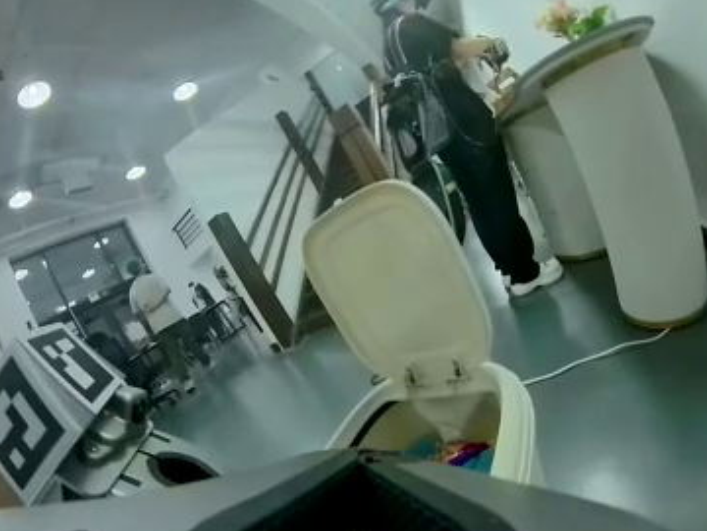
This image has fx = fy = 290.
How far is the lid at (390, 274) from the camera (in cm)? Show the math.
Real span ≈ 25.0 cm
Opposite edges: (352, 197), (443, 379)
Span in the image = √((443 − 352)² + (379 − 197)²) = 203 px
Depth = focal length × real span / span in the image = 290 × 25.0 / 203 = 35.7 cm
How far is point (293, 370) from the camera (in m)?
2.289
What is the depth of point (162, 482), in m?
0.149
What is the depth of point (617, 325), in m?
0.799
